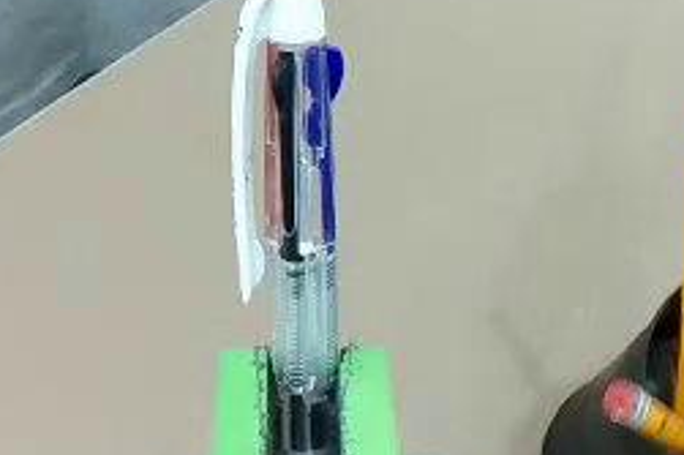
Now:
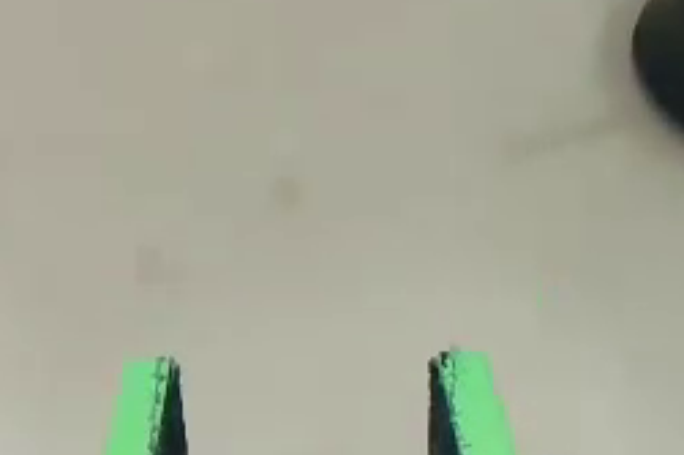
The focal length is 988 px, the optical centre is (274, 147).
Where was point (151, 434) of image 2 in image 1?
on the gripper
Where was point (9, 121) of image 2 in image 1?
out of view
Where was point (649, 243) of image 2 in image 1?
out of view
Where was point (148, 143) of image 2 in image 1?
out of view
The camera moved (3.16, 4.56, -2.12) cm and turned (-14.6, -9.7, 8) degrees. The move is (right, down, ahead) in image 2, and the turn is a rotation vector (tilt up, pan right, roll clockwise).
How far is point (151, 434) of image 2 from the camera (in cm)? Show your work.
Match in image 1: it moves with the camera, so can't triangulate
Depth ≈ 12.6 cm
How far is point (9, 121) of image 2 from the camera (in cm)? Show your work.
Match in image 1: out of view, so can't triangulate
Depth ≈ 38.6 cm
